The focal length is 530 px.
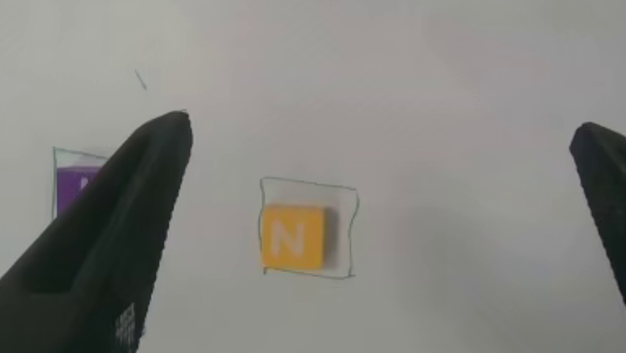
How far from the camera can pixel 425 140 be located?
0.265m

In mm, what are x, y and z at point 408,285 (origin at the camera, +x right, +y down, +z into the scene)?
(50, 56, 272)

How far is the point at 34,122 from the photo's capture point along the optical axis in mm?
280

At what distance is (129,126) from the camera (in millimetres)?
276

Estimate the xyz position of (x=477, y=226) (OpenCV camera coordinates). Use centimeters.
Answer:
(8.4, 2.6, 26.6)

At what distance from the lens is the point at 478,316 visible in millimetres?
271

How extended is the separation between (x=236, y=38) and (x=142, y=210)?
184 millimetres

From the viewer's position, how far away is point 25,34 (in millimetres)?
276

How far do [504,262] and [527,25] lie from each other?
0.120 meters

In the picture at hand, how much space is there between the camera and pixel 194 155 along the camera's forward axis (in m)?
0.275

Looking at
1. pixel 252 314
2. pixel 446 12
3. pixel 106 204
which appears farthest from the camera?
pixel 252 314

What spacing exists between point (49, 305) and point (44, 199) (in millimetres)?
230

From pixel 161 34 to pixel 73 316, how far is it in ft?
0.718

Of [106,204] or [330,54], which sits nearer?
[106,204]

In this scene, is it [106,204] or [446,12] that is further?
[446,12]

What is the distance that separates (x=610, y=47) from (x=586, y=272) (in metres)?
0.114

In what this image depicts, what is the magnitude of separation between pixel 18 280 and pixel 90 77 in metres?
0.217

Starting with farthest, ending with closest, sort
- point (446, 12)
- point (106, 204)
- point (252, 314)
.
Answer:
point (252, 314)
point (446, 12)
point (106, 204)

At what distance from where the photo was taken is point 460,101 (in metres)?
0.261

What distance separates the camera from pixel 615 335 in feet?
0.870

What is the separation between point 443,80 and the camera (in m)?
0.261

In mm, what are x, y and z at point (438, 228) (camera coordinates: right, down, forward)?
(64, 26, 268)

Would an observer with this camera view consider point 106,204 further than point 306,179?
No
